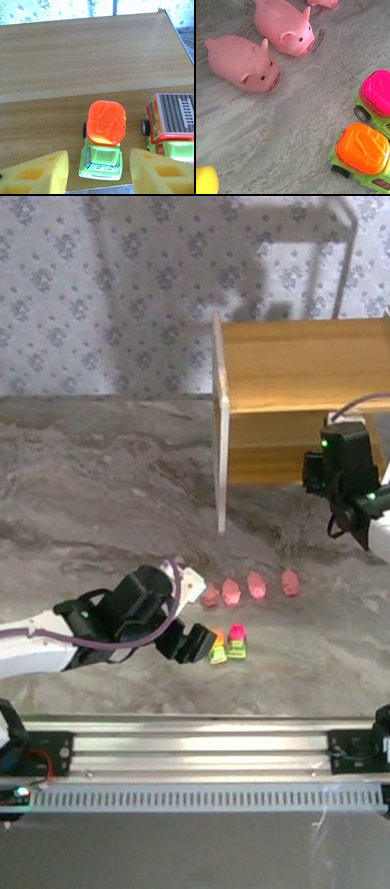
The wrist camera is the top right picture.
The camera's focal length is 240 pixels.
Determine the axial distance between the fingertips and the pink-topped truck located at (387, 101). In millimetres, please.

62 mm

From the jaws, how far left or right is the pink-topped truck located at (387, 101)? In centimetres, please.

4.4 cm to the right

